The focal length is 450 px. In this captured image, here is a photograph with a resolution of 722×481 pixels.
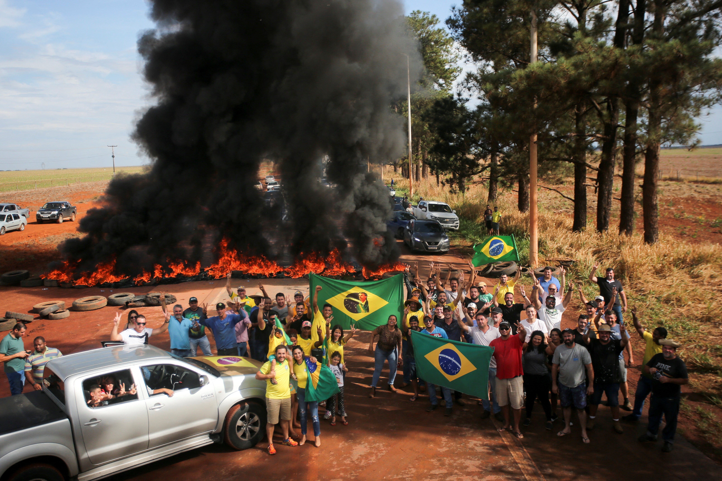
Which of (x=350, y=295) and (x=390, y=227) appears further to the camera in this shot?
(x=390, y=227)

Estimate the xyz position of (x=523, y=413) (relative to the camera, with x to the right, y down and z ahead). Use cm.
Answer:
(267, 283, 742)

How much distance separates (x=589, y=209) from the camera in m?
29.4

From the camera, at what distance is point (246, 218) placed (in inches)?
826

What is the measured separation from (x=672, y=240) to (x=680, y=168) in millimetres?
58980

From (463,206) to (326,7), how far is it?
1538cm

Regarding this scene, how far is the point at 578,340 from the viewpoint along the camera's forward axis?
6926 millimetres

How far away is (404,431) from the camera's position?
695cm

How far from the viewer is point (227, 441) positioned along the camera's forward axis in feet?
20.9

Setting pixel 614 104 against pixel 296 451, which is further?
pixel 614 104

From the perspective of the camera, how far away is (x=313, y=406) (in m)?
6.76

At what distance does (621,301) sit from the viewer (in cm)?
948

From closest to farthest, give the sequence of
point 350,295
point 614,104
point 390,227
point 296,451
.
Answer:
1. point 296,451
2. point 350,295
3. point 614,104
4. point 390,227

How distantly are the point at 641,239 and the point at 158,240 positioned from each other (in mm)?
19847

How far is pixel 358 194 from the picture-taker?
1998 centimetres

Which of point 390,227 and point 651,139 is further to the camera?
point 390,227

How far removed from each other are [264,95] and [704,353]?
68.8 feet

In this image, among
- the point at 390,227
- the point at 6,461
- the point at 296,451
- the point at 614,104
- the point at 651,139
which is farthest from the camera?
the point at 390,227

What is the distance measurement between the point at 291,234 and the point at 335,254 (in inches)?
105

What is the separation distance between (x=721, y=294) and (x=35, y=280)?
23.3 metres

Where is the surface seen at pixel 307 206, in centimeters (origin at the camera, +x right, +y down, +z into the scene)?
(-245, -155, 2062)

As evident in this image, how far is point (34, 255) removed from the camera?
80.2ft

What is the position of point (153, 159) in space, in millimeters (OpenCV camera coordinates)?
(-10567, -4151, 23031)
